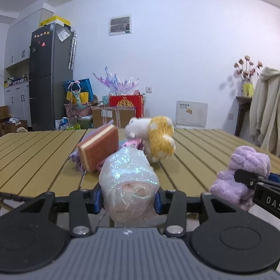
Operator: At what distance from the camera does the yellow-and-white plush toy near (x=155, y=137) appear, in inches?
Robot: The yellow-and-white plush toy near (x=155, y=137) sits about 14.1 in away.
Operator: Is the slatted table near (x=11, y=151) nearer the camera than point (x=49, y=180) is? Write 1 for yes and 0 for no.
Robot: 0
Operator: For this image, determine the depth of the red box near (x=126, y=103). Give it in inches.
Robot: Roughly 72.9 in from the viewpoint.
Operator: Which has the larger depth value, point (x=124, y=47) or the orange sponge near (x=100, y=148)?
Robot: The more distant is point (x=124, y=47).
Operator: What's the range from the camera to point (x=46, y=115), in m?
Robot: It's roughly 2.037 m from the lens.
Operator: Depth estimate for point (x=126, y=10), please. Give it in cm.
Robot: Depth: 190.6 cm.
